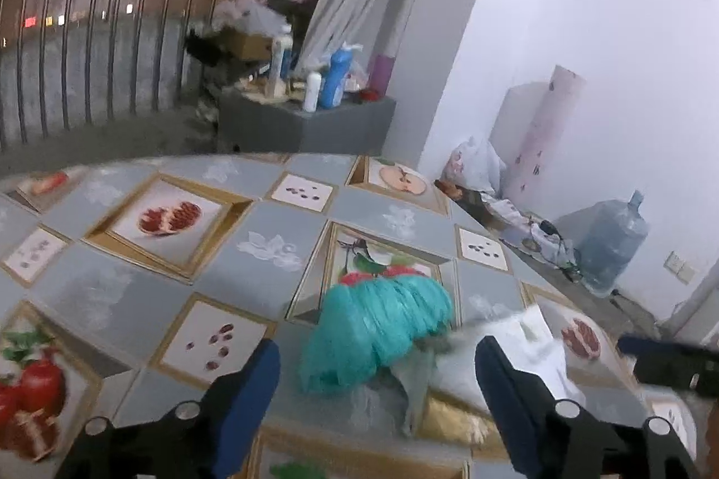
> hey, quick one: which side does the fruit-print cloth at pixel (99, 248) need to scoot toward to be centred horizontally in the picture?
right
> Measured from the camera's view, what's the offset of the crumpled teal plastic bag at pixel (377, 332) from the grey cabinet at pixel (310, 120) in left/right, up/down and forward/back? A rough figure will do.
177mm right; 392mm down; 642mm back
> Tell me whether the fruit-print cloth at pixel (99, 248) has to head closer to the camera or farther from the camera to reach the grey cabinet at pixel (310, 120).
farther
> To put the fruit-print cloth at pixel (99, 248) at the crumpled teal plastic bag at pixel (377, 332), which way in the frame must it move? Answer with up or down.
down
> I need to know whether the crumpled teal plastic bag at pixel (377, 332) is narrow enough for fingers that open to 90mm. Is it?
yes
